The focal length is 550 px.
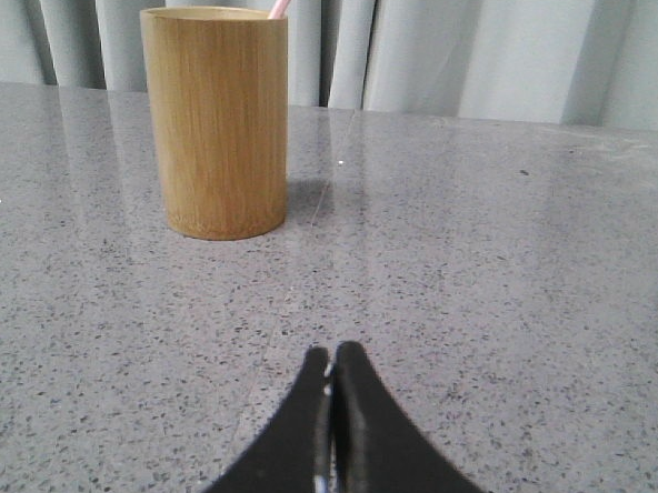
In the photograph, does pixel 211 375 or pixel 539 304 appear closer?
pixel 211 375

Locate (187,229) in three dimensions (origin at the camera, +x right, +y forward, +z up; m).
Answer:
(-0.088, 0.339, 0.011)

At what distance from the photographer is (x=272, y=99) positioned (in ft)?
1.032

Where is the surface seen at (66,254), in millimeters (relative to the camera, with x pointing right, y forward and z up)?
(-150, 317, -5)

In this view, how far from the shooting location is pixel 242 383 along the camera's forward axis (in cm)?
22.8

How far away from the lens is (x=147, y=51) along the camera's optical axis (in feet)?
0.995

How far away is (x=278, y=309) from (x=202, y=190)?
0.094m

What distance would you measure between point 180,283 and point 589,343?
0.680 ft

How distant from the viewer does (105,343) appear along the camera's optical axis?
0.811ft

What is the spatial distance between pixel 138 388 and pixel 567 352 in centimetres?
19.0

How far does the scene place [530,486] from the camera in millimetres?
189

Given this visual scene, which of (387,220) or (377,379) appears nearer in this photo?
(377,379)

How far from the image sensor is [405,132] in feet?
1.895

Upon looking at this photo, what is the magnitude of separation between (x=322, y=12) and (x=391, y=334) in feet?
1.676

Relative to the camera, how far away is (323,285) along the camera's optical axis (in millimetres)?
298

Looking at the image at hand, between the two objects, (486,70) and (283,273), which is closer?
(283,273)

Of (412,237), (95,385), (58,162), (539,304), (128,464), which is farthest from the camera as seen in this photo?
(58,162)

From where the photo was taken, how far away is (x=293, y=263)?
1.041 feet

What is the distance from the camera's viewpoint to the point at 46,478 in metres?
0.185

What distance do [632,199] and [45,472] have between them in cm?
43.2

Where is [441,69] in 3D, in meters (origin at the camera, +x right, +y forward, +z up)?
(0.136, 0.656, 0.213)

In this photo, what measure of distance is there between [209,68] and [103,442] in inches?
7.38

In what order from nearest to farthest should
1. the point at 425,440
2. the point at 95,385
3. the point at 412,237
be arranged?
the point at 425,440, the point at 95,385, the point at 412,237
